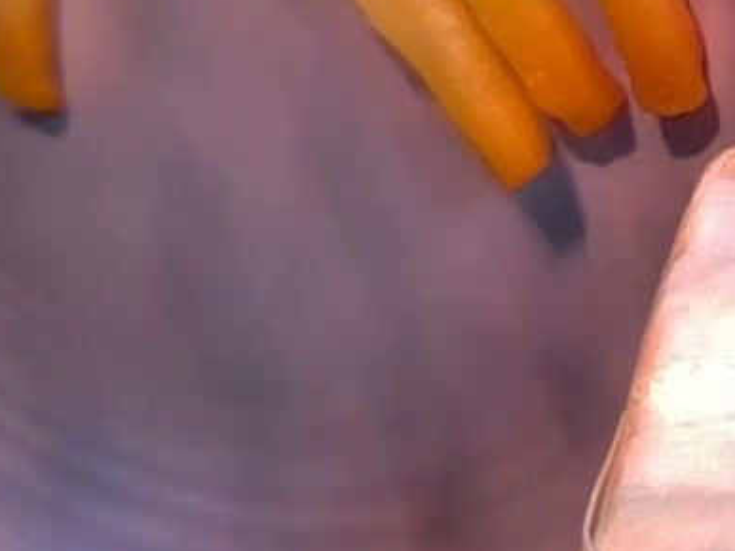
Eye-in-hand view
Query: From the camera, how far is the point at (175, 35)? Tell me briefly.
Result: The camera is separated from the point at (175, 35) by 0.19 metres.
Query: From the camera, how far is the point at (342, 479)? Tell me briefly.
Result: The camera is separated from the point at (342, 479) by 0.20 metres.
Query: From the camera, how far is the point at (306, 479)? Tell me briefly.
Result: The camera is separated from the point at (306, 479) by 0.20 metres.
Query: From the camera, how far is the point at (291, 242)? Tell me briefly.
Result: The camera is separated from the point at (291, 242) by 0.19 metres.
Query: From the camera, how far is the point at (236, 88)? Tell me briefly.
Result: The camera is separated from the point at (236, 88) by 0.19 metres.
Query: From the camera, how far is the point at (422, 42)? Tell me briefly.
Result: The camera is separated from the point at (422, 42) by 0.16 metres.
